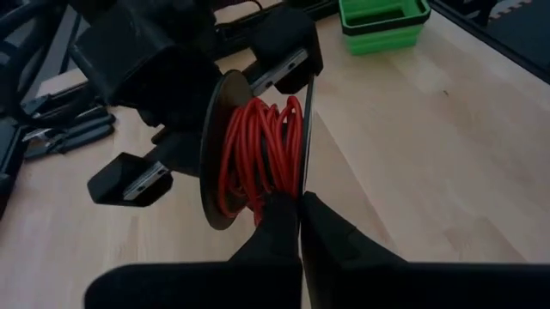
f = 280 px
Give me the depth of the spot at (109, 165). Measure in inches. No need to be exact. about 7in
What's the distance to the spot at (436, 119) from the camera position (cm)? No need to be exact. about 32cm
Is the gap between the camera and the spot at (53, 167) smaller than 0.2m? no
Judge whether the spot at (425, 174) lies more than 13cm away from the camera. yes
